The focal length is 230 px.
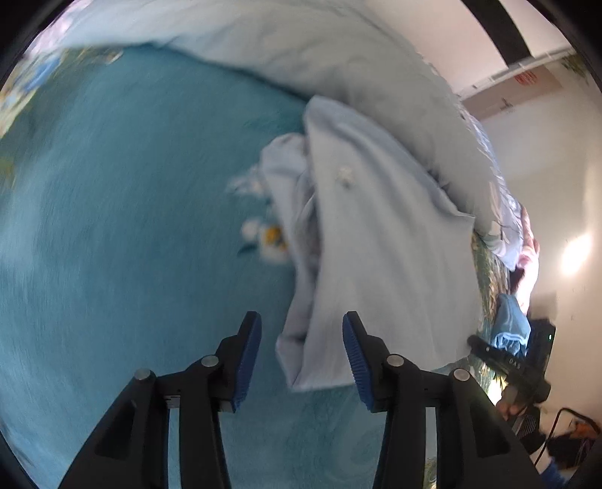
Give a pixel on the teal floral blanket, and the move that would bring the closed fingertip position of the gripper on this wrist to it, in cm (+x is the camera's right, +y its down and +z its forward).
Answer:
[124, 225], offset (-11.8, -5.5, -0.8)

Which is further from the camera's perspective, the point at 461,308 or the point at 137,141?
the point at 461,308

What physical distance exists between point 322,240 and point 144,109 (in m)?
0.203

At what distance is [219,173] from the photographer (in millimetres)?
159

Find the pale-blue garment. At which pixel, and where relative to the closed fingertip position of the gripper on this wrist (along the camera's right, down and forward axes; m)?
(376, 240), offset (0.068, -0.048, 0.066)

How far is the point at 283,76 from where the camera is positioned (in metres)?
0.183

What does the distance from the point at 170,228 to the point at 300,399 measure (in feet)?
0.508

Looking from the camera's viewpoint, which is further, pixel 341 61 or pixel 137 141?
pixel 341 61

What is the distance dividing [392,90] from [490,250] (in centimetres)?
55.1

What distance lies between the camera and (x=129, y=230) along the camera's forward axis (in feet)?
0.404

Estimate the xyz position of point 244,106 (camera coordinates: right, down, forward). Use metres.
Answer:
(-0.053, -0.142, 0.182)

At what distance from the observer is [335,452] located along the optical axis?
154 mm

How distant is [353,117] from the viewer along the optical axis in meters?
0.199

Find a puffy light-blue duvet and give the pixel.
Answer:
(338, 56)

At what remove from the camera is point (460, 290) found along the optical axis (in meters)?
0.276

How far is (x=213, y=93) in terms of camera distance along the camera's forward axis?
0.563 ft

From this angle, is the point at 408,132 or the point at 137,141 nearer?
the point at 137,141

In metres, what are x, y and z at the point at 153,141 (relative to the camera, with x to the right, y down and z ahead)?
(-0.117, -0.092, 0.141)

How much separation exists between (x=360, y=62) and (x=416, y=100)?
0.405 feet

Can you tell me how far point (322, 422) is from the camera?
156 mm
